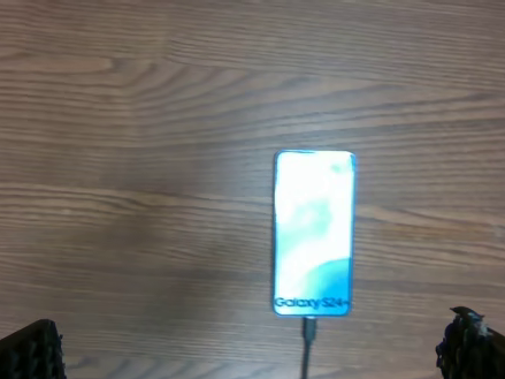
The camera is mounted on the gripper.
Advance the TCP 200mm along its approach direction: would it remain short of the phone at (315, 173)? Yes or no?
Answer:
Yes.
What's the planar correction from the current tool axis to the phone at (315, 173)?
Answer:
Aligning the claw with the phone at (315, 173) in the gripper frame takes 70mm right and 54mm down.
